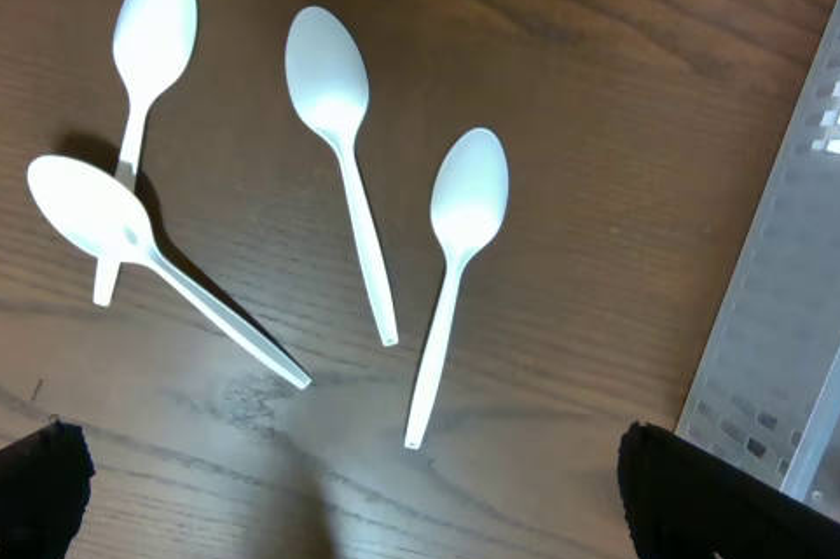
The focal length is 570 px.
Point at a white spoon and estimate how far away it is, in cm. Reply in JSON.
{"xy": [327, 75], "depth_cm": 26.6}
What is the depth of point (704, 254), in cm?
28.8
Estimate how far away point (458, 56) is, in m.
0.270
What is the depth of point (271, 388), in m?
0.297
